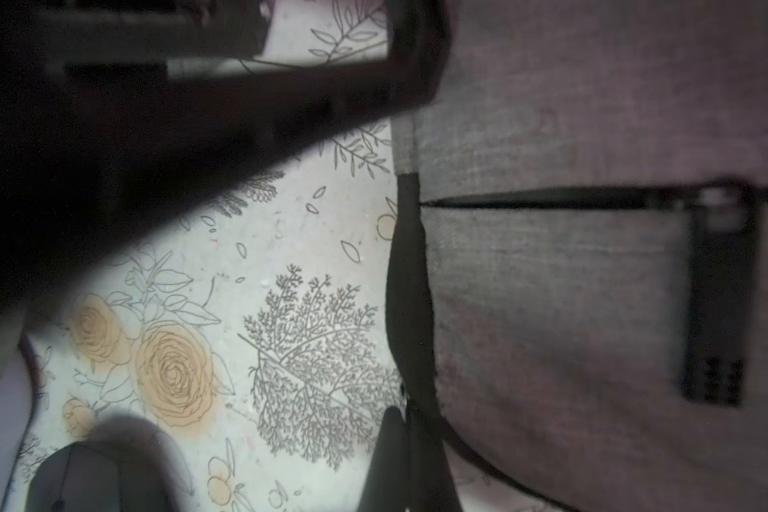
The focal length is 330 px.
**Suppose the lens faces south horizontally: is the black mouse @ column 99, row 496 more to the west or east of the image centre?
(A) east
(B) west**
A

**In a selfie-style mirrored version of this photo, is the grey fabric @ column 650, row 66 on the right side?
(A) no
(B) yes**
A

